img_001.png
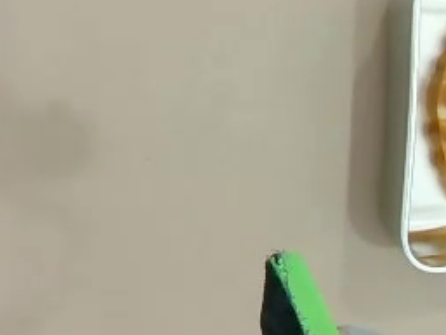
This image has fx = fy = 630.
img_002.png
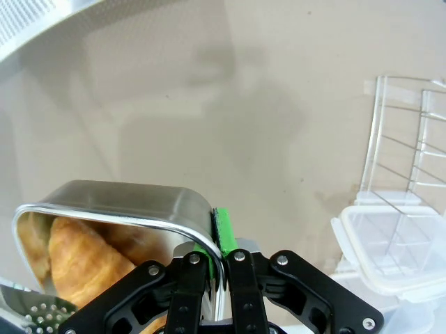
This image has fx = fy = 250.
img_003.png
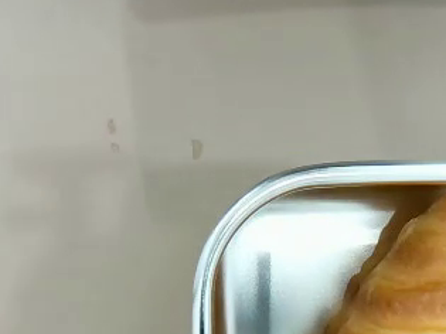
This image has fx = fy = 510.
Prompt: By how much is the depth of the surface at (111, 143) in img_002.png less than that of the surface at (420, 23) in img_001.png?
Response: 3.8 inches.

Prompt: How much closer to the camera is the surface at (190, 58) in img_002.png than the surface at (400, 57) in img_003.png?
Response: 3.1 inches.

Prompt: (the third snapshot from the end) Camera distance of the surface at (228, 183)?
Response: 15.7 inches.

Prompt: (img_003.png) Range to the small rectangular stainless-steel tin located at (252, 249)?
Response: 6.7 inches.

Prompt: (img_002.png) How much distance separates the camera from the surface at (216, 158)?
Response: 11.8 inches.

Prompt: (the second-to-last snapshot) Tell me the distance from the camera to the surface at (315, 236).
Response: 12.9 inches.

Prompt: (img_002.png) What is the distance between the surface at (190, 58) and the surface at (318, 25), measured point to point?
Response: 6.3 inches.

